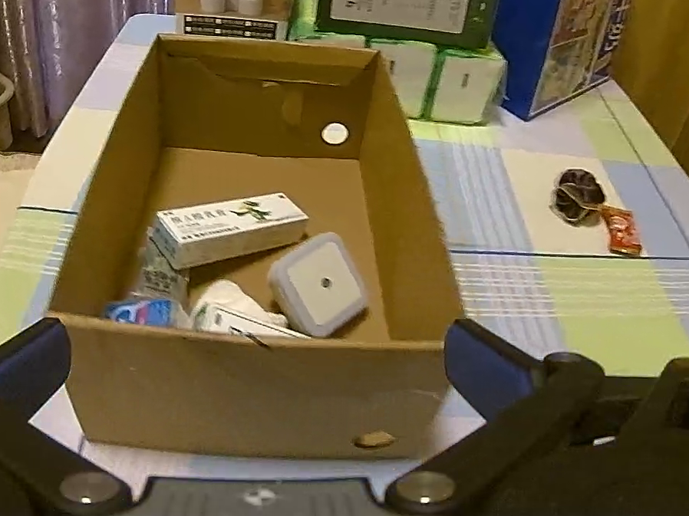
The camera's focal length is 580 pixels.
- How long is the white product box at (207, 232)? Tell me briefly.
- close to 13.4 cm
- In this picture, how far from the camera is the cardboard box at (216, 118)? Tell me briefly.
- It's 58.4 cm away.
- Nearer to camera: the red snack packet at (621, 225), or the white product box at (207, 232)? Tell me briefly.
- The white product box is nearer.
